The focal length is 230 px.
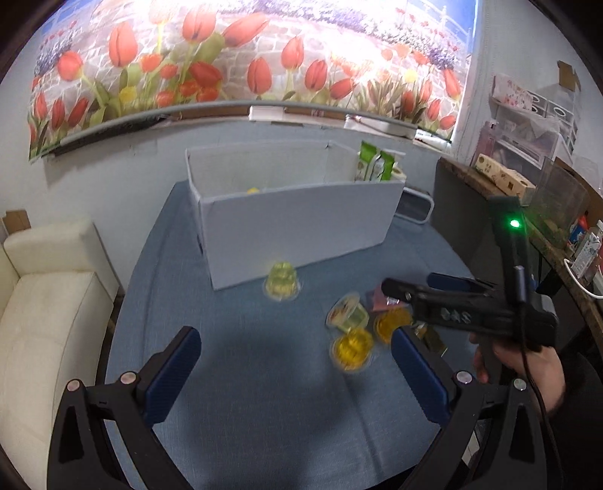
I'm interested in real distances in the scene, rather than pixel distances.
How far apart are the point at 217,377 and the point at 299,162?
39.1 centimetres

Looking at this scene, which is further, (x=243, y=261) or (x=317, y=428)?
(x=243, y=261)

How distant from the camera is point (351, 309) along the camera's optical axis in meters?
0.229

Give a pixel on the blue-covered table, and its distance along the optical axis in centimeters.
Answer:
(234, 377), 19.4 centimeters

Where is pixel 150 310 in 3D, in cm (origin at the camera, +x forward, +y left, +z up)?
(23.0, 17.3, -5.9)

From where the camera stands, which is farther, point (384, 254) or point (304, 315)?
point (384, 254)

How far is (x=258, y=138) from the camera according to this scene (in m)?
0.543

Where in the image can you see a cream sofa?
[45,302]

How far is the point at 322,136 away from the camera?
1.881ft

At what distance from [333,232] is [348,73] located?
0.495 metres

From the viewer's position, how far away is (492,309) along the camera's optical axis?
11.3 cm

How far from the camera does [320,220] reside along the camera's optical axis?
0.271 metres

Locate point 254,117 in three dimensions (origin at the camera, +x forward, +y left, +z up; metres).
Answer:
(0.547, 0.120, 0.399)

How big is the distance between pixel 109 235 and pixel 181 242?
556mm

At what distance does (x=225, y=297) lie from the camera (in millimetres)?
262

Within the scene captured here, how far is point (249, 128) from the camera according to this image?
52.1 cm

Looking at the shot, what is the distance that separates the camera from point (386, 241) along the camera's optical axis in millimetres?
388

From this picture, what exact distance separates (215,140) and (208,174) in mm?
240

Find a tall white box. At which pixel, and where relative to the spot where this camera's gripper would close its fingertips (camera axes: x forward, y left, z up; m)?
(298, 219), offset (0.122, -0.001, 0.080)

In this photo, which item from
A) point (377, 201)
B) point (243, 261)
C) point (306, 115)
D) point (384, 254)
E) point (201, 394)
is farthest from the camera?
point (306, 115)
